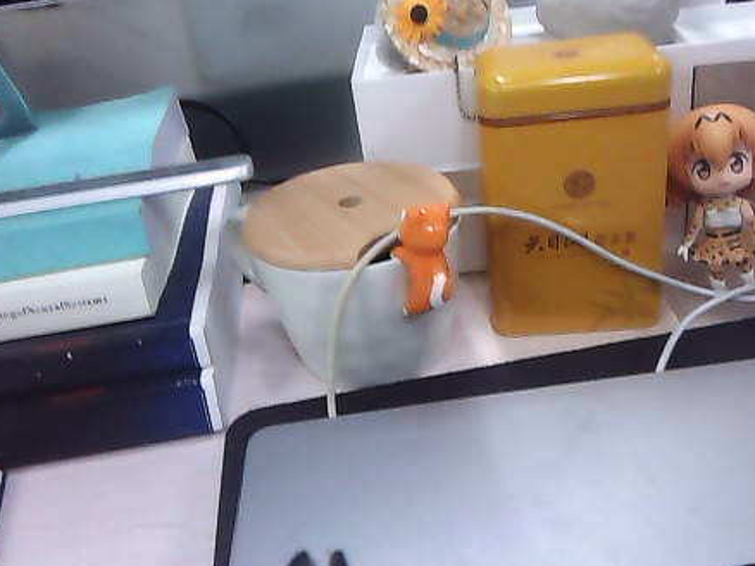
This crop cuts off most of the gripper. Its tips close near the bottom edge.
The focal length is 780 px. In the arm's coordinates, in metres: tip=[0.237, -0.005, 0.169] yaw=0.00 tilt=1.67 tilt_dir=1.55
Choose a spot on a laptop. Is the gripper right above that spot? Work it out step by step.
Laptop: at (562, 518)
Spot straight below the gripper: below the image
Gap right in the image ≈ 0.044 m
Gap up in the image ≈ 0.122 m
Image right, in the arm's axes = (cos(yaw), sin(yaw)) = (cos(0.00), sin(0.00)) = (1.000, 0.000)
Image up, in the arm's axes = (-sin(yaw), cos(yaw)) = (0.000, 1.000)
Move = gap right × image right + gap up × image up = 0.044 × (1.000, 0.000) + 0.122 × (0.000, 1.000) = (0.044, 0.122) m
New position = tip + move = (0.237, -0.005) + (0.044, 0.122) = (0.281, 0.117) m
Length of the move = √(0.044² + 0.122²) = 0.130 m
Lined up (within 0.02 m)? 0.130 ≥ 0.02, so no
